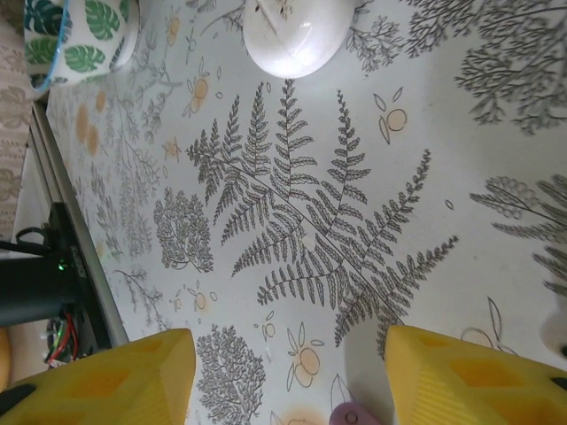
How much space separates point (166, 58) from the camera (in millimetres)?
229

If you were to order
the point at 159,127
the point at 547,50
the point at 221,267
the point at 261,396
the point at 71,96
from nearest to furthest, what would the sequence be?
1. the point at 547,50
2. the point at 261,396
3. the point at 221,267
4. the point at 159,127
5. the point at 71,96

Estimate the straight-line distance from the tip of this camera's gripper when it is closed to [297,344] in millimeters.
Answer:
58

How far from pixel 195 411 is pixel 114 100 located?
0.248 m

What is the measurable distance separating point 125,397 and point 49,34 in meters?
0.329

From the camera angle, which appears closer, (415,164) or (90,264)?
(415,164)

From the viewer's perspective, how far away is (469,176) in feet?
0.331

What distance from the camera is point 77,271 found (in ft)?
1.098

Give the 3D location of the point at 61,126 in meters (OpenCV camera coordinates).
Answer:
(-0.265, -0.102, 0.404)

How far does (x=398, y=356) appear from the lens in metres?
0.084

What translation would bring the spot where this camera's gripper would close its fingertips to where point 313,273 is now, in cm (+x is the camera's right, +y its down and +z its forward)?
(1.0, -1.1, 4.8)

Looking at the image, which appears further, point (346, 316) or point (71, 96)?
point (71, 96)

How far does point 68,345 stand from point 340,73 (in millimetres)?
347

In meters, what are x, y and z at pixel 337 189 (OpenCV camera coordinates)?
(0.020, -0.009, 0.134)

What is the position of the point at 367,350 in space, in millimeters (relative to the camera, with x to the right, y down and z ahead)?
(29, 50, 124)

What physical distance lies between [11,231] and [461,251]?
0.737 m

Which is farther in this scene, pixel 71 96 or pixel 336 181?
pixel 71 96

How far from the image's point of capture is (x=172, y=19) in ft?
0.736

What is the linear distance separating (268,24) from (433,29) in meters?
0.059

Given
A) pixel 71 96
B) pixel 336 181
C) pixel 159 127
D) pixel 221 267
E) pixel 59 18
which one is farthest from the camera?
pixel 71 96

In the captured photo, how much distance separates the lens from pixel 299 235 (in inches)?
5.79

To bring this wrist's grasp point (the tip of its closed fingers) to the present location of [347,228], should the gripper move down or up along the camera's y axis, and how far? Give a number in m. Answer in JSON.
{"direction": "up", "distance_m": 0.029}

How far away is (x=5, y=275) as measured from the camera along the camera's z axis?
0.297 m

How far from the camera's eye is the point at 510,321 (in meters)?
0.094

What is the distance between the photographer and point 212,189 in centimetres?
19.1

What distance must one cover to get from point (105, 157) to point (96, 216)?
0.058 m

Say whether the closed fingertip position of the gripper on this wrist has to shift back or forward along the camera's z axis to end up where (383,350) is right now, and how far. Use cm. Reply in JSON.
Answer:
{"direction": "forward", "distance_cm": 2.7}
